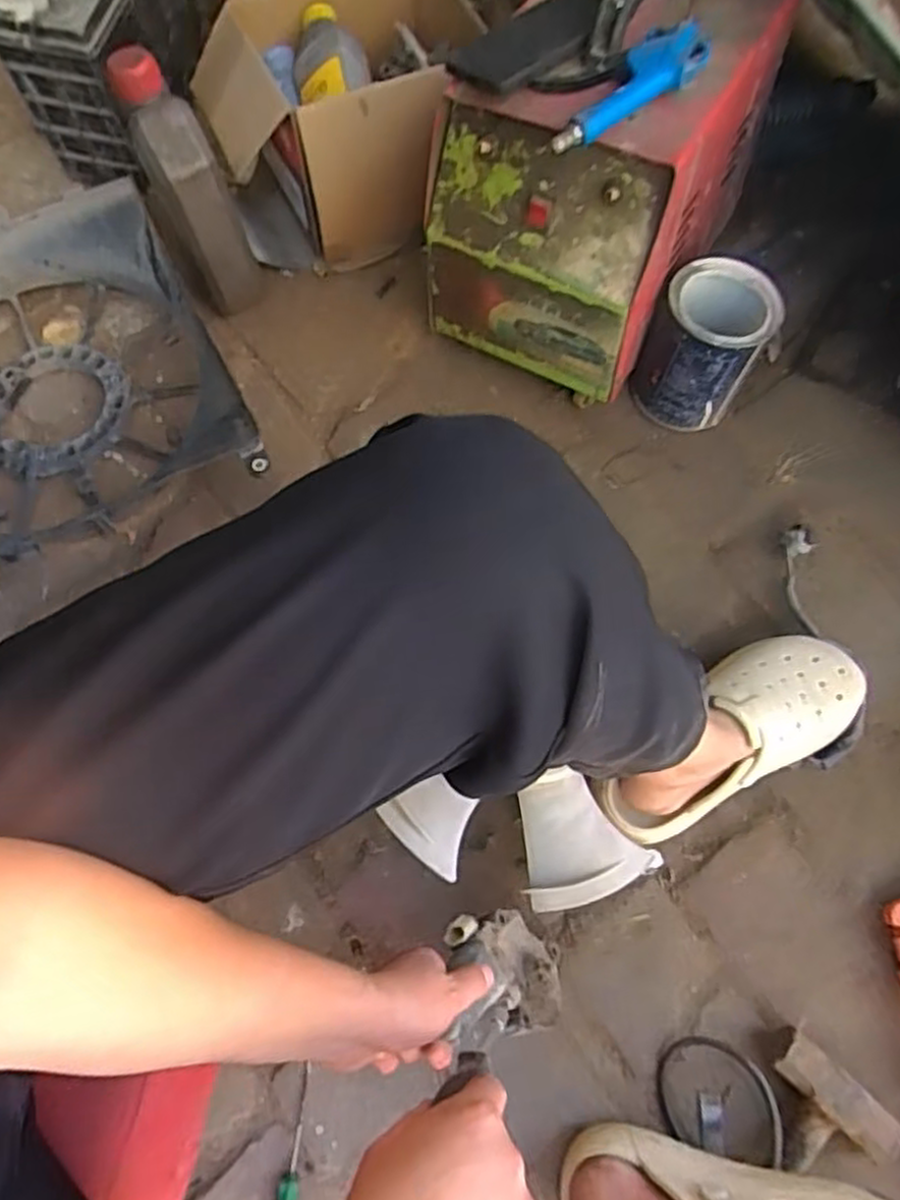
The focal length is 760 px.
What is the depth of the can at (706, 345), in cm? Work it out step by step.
Endpoints: (753, 265), (651, 421)
Real span ≈ 18.6 cm
Apparent span = √((753 - 651)² + (421 - 265)²) = 186 px
Distance from the camera = focal length × real span / apparent span = 760 × 18.6 / 186 = 76.0 cm
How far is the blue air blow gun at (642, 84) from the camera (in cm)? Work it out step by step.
Endpoints: (551, 142), (709, 46)
Real span ≈ 14.5 cm
Apparent span = √((709 - 551)² + (142 - 46)²) = 185 px
Distance from the camera = focal length × real span / apparent span = 760 × 14.5 / 185 = 59.6 cm
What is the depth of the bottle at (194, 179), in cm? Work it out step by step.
Endpoints: (123, 46), (245, 307)
Real span ≈ 29.3 cm
Apparent span = √((245 - 123)² + (307 - 46)²) = 288 px
Distance from the camera = focal length × real span / apparent span = 760 × 29.3 / 288 = 77.3 cm
